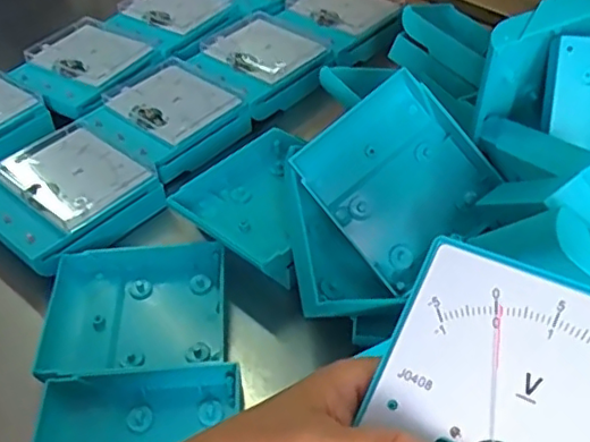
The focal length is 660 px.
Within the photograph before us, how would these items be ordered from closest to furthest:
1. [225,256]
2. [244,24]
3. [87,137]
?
1. [225,256]
2. [87,137]
3. [244,24]

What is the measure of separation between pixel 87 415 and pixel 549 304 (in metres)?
0.292

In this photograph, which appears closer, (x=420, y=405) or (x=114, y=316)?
(x=420, y=405)

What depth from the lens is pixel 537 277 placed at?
226 mm

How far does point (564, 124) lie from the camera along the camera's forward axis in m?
0.385

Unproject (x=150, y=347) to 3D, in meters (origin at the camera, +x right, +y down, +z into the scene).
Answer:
(-0.095, 0.083, 0.431)

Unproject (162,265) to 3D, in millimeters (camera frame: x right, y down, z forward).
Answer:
(-95, 32, 473)

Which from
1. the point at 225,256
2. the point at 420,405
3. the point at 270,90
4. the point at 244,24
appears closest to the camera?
the point at 420,405

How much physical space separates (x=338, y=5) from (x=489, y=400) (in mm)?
534

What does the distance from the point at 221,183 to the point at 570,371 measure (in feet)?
1.092

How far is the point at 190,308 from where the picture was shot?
450 mm

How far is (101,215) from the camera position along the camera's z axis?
0.483 meters

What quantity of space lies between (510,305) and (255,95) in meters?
0.396

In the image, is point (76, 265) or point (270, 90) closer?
point (76, 265)

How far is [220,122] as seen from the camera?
55.6cm

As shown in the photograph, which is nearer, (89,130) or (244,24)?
(89,130)

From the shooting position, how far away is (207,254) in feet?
1.537

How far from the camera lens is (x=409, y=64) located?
55.7 centimetres

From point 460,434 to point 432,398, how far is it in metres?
0.014

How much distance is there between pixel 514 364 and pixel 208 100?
40.8 centimetres

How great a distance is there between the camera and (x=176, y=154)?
53.4cm

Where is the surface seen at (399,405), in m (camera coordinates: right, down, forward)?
(0.036, 0.063, 0.226)

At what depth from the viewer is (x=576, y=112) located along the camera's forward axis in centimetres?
38.5
